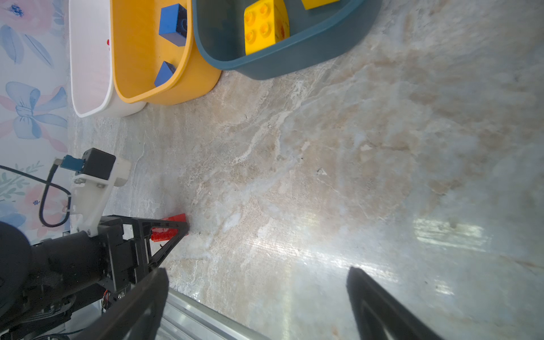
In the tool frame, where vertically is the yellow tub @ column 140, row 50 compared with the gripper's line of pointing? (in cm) up: 10.9 cm
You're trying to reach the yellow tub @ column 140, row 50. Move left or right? left
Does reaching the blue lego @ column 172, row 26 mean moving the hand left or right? left
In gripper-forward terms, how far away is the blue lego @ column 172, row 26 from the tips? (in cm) 23.5 cm
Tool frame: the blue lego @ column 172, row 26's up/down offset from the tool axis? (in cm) up: 13.1 cm
